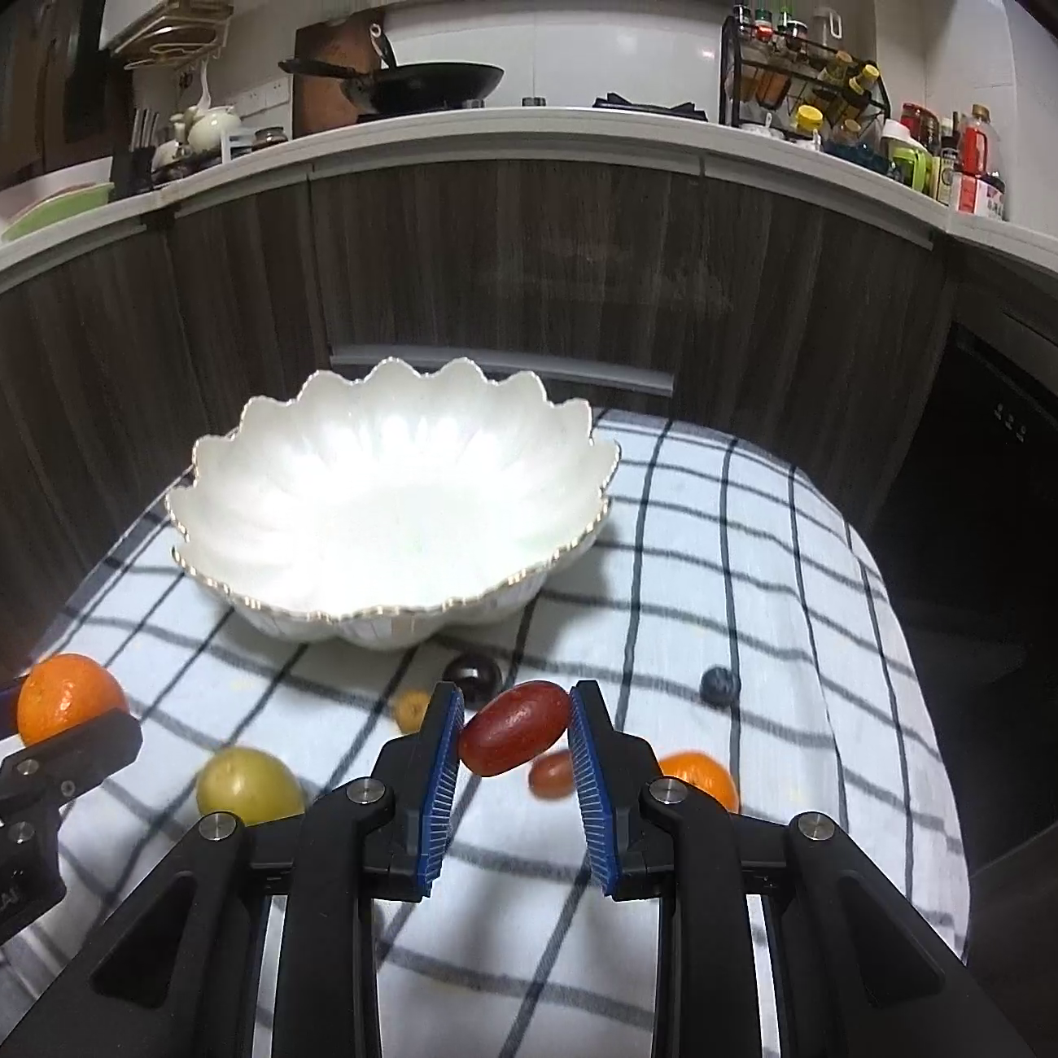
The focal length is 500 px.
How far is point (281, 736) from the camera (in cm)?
22.3
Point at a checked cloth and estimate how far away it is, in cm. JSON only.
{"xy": [722, 560], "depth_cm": 31.9}
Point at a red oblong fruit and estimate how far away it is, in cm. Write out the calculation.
Location: (523, 721)
Edges: (495, 698), (534, 757)
Span in pixels = sqrt((534 - 495)^2 + (757 - 698)^2) = 71 px
True span: about 1.7 cm
Depth = focal length * true span / span in pixels = 500 * 1.7 / 71 = 12.0 cm
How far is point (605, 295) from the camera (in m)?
0.64
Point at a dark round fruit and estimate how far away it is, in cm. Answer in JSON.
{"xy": [722, 684], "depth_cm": 23.3}
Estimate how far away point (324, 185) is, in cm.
58.5
